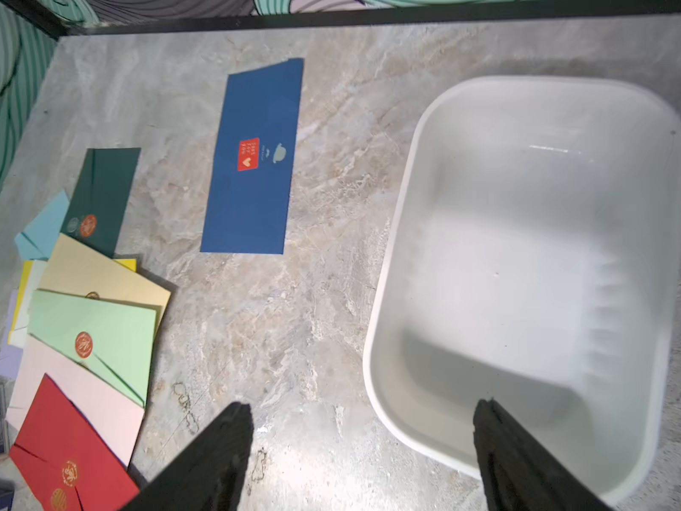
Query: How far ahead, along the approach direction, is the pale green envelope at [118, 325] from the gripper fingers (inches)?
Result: 7.9
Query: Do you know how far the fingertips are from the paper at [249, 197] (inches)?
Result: 10.9
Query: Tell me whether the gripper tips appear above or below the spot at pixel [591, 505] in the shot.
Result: Above.
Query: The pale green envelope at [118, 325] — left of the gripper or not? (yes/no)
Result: Yes.
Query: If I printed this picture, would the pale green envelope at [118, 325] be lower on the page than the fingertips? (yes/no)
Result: No.
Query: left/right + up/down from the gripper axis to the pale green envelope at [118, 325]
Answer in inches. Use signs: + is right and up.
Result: [-11.2, -5.3]
